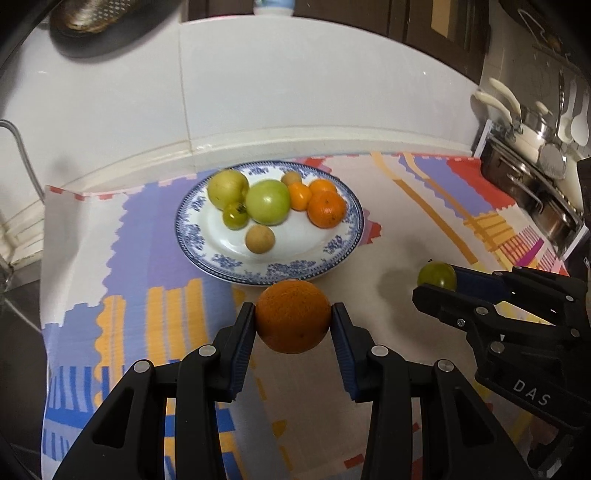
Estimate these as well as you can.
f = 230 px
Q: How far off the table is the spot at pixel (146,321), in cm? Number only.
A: 0.0
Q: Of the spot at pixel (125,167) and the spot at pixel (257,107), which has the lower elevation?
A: spot at pixel (125,167)
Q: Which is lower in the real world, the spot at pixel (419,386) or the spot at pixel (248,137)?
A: spot at pixel (248,137)
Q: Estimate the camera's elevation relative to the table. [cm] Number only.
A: 17.1
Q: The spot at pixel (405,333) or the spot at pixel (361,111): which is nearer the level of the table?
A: spot at pixel (405,333)
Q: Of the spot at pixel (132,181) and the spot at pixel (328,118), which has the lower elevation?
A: spot at pixel (132,181)
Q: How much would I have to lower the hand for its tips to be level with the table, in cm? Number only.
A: 5.0
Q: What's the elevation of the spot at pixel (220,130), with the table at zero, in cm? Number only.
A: 6.6
